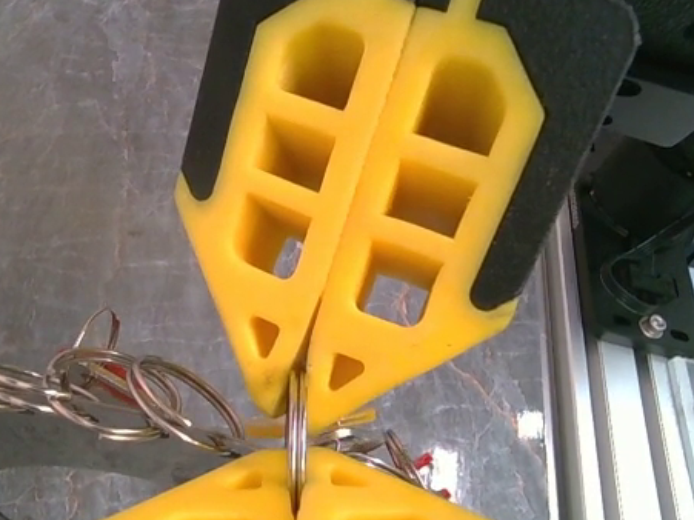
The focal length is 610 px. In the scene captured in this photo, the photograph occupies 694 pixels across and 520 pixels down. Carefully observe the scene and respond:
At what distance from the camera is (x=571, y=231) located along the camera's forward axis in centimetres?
39.9

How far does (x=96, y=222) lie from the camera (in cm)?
31.3

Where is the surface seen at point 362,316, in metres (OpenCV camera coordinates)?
(0.002, 0.008, 0.085)

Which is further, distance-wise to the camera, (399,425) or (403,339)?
(399,425)

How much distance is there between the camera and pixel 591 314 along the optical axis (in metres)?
0.355

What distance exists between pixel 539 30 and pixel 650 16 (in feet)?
0.130

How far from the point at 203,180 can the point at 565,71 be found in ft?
0.160

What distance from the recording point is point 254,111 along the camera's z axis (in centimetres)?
8.2

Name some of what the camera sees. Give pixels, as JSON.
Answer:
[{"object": "flat grey toothed keyring", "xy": [63, 446]}]

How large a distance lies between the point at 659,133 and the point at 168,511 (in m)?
0.115

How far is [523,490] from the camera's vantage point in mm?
293

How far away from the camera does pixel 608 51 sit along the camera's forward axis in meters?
0.072

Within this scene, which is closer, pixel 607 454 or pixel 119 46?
pixel 607 454

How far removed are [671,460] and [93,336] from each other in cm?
29.6

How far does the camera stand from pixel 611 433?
32.4 centimetres

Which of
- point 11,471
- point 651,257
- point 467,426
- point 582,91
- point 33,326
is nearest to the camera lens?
point 582,91

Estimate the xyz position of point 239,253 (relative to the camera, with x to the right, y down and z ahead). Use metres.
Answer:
(-0.016, -0.001, 0.088)

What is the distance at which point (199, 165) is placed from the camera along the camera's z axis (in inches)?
3.35
